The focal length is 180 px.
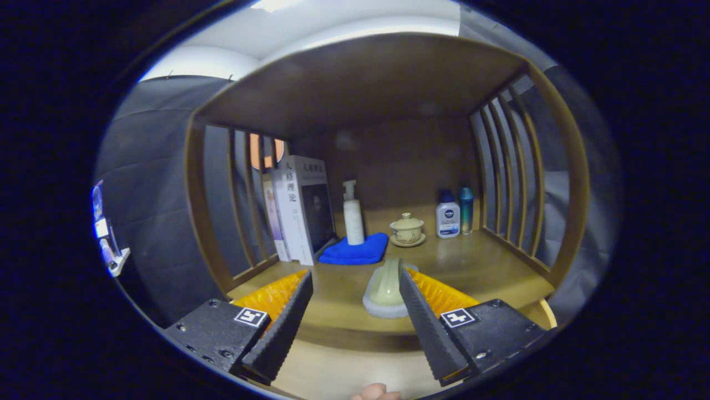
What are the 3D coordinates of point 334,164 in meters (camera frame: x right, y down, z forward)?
(-0.073, -0.122, 0.494)

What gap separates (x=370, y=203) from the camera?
487 mm

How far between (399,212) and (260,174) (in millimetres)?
371

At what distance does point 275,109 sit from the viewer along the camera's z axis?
281mm

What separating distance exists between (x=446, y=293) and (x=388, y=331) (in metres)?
0.12

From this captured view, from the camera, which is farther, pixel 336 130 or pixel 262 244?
pixel 336 130

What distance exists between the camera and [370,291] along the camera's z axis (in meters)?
0.21

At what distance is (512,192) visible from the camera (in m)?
0.25

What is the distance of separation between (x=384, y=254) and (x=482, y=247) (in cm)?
23.0

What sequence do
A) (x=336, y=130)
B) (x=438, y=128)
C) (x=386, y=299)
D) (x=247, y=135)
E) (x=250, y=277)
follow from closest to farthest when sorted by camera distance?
(x=386, y=299) → (x=250, y=277) → (x=247, y=135) → (x=438, y=128) → (x=336, y=130)

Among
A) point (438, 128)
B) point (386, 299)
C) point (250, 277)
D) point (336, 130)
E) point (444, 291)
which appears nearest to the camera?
point (444, 291)

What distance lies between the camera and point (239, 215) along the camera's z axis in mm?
305

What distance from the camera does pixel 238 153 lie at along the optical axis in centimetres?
32.0

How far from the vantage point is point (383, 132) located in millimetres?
451

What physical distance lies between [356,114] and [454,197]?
1.141 feet

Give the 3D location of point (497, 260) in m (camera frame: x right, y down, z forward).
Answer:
(0.261, 0.127, 0.243)

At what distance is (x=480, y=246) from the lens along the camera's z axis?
0.33m

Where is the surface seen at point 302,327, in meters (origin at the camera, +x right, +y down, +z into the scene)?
(-0.074, 0.185, 0.164)

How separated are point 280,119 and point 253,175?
6.30 inches

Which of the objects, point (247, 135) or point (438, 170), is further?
point (438, 170)

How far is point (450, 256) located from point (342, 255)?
227 mm

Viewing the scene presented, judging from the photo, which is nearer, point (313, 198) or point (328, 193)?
point (313, 198)

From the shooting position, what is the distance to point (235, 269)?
0.32m
